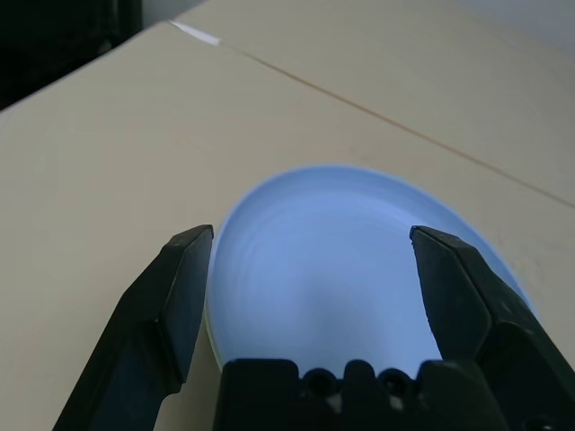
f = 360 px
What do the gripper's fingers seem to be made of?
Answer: They seem to be made of black plastic.
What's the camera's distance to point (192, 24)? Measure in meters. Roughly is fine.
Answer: 0.41 meters.
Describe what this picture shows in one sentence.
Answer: A black two-fingered gripper is held open over an empty light blue plate on a beige surface with a thin line running across it.
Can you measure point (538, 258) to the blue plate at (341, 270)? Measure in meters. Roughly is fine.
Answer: 0.20 meters.
